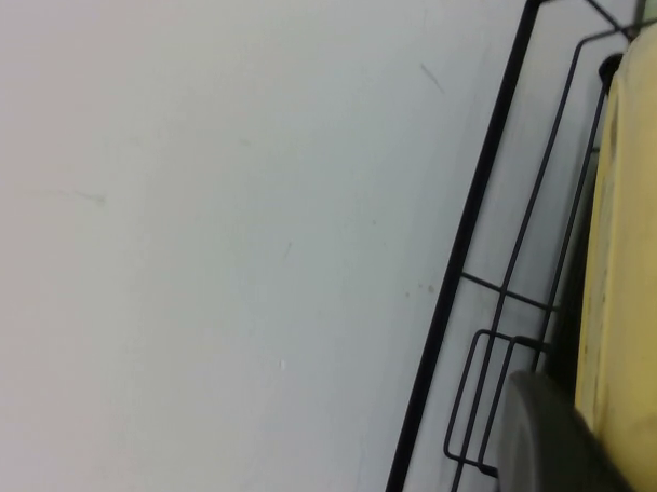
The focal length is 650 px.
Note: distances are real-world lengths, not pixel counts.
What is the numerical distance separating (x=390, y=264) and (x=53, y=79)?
9.18 inches

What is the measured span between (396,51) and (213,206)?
16.9 centimetres

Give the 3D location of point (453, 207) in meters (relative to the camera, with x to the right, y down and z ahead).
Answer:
(0.090, -0.028, 0.472)

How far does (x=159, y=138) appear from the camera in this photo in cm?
36.2

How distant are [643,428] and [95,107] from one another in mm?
317

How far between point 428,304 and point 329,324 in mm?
84

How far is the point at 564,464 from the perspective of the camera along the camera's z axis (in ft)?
0.27

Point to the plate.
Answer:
(638, 260)

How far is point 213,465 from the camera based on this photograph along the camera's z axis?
0.38 meters

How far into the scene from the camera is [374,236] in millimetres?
437

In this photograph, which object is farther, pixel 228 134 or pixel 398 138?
pixel 398 138

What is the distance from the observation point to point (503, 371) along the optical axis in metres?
0.51

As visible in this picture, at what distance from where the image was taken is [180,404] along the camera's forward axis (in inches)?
14.59

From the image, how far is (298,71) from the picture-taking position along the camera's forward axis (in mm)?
406

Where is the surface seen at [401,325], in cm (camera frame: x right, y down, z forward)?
(5.0, 5.5, 44.9)

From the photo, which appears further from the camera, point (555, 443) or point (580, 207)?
point (580, 207)

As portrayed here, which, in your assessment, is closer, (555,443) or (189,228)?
(555,443)

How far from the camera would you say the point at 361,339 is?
43.0cm
